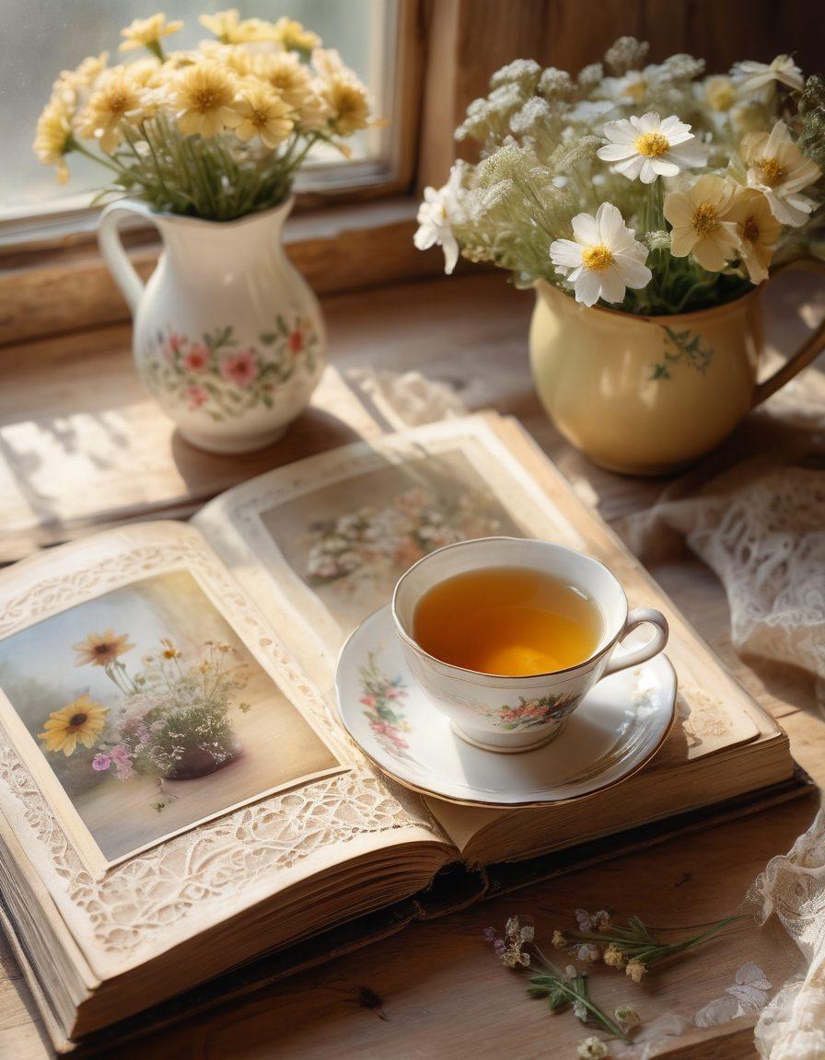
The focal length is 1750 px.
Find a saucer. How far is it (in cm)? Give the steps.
Position in the image: (491, 775)
Edge pixels: (338, 708), (659, 746)
Size in the image = √((659 − 338)² + (746 − 708)²) = 323 px
Physical size ≈ 14.0 cm
Distance = focal length × physical size ÷ size in the image = 1750 × 14.0 ÷ 323 = 75.9 cm
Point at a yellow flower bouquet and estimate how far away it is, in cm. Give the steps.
Position in the image: (206, 114)
Edge pixels: (37, 133), (368, 98)
Size in the image = √((368 − 37)² + (133 − 98)²) = 333 px
Physical size ≈ 16.5 cm
Distance = focal length × physical size ÷ size in the image = 1750 × 16.5 ÷ 333 = 86.7 cm
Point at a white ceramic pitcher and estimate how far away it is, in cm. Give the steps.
Position in the image: (222, 325)
Edge pixels: (144, 203), (273, 441)
Size in the image = √((273 − 144)² + (441 − 203)²) = 271 px
Physical size ≈ 13.9 cm
Distance = focal length × physical size ÷ size in the image = 1750 × 13.9 ÷ 271 = 89.8 cm
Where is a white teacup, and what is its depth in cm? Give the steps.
Position in the image: (530, 695)
Edge pixels: (407, 661), (666, 625)
Size in the image = √((666 − 407)² + (661 − 625)²) = 261 px
Physical size ≈ 11.0 cm
Distance = focal length × physical size ÷ size in the image = 1750 × 11.0 ÷ 261 = 73.8 cm
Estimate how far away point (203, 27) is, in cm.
100.9
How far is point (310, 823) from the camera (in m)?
0.728
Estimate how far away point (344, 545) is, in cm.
86.8
